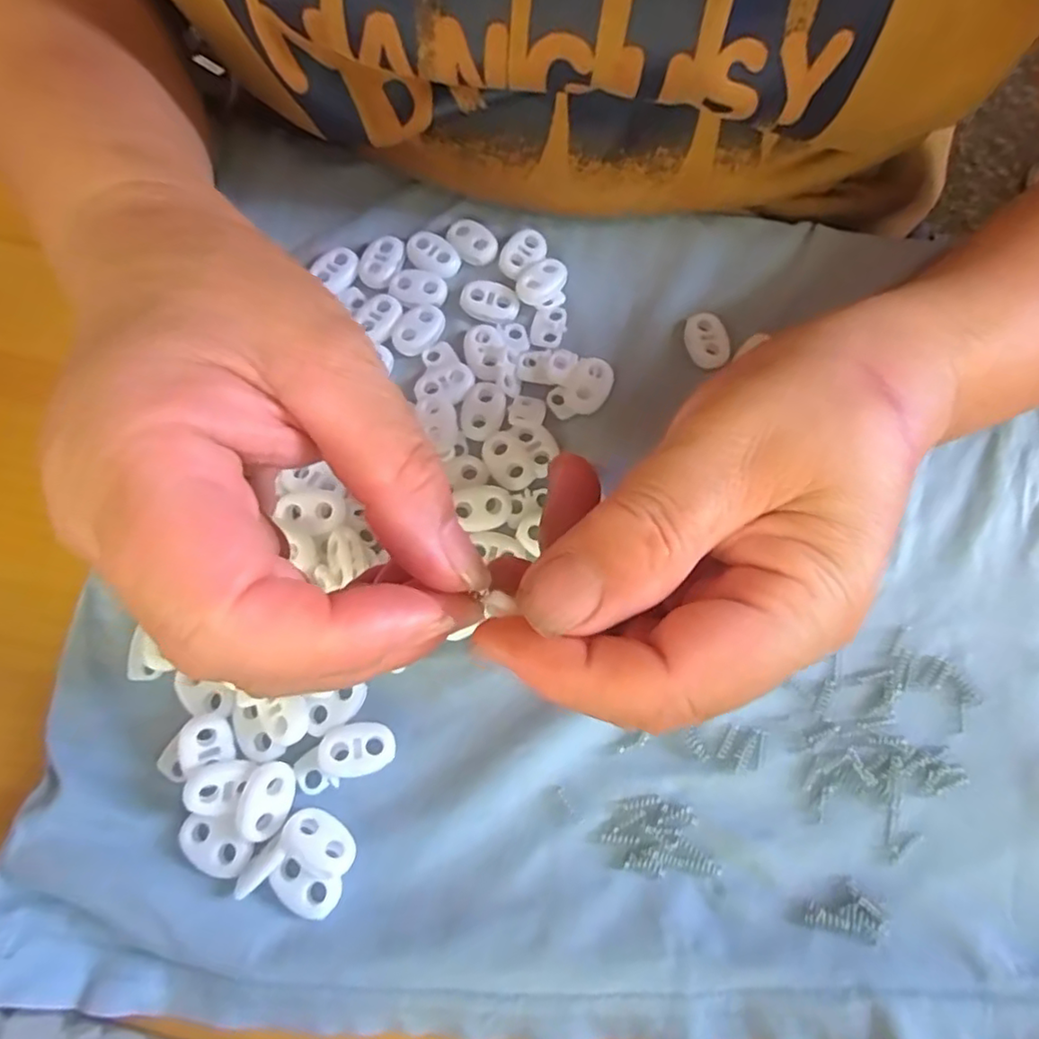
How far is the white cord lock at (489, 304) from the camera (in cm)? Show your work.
Edge pixels: (459, 302), (519, 302)
Physical size: about 2.3 cm
Size in pixels = 519 - 459 = 60 px
Focal length: about 620 px
Depth = focal length * physical size / size in pixels = 620 * 2.3 / 60 = 23.8 cm
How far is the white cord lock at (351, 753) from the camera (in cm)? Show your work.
Edge pixels: (317, 750), (395, 750)
Physical size: about 2.4 cm
Size in pixels = 395 - 317 = 78 px
Depth = focal length * physical size / size in pixels = 620 * 2.4 / 78 = 19.1 cm
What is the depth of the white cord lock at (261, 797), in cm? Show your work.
Edge pixels: (285, 762), (246, 839)
Physical size: about 2.5 cm
Size in pixels = sqrt((285 - 246)^2 + (839 - 762)^2) = 86 px
Depth = focal length * physical size / size in pixels = 620 * 2.5 / 86 = 18.0 cm
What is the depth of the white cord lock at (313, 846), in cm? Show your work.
Edge pixels: (288, 819), (350, 866)
Physical size: about 2.3 cm
Size in pixels = sqrt((350 - 288)^2 + (866 - 819)^2) = 78 px
Depth = focal length * physical size / size in pixels = 620 * 2.3 / 78 = 18.3 cm
